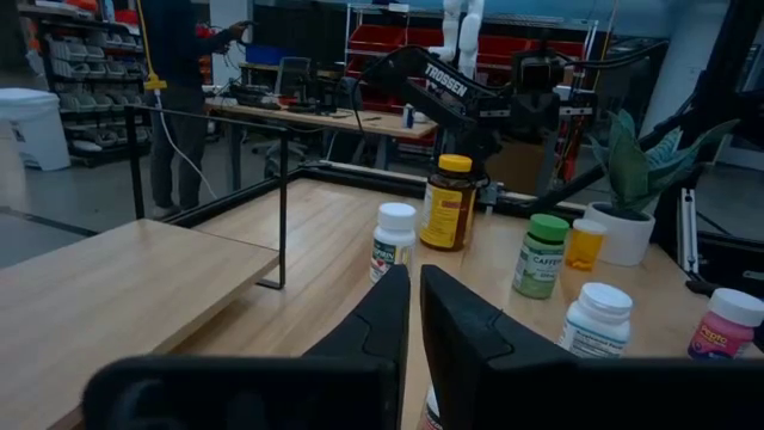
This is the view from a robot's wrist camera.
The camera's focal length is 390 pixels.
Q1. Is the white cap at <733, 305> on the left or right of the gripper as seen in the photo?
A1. right

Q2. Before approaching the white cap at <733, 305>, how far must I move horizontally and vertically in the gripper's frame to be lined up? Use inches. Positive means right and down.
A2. (12.5, 5.7)

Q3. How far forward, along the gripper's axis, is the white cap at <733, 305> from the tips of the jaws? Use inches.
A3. 8.5

